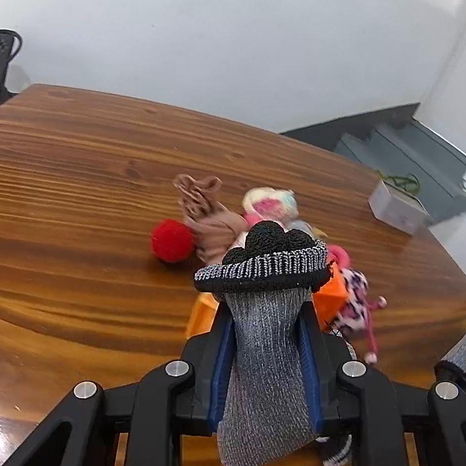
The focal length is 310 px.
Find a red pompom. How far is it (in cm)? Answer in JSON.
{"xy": [171, 237], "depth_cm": 27.2}
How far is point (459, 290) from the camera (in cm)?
49.7
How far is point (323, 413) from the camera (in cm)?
6.5
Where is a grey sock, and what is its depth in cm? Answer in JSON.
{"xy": [265, 423], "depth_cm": 10.1}
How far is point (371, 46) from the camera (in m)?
1.646
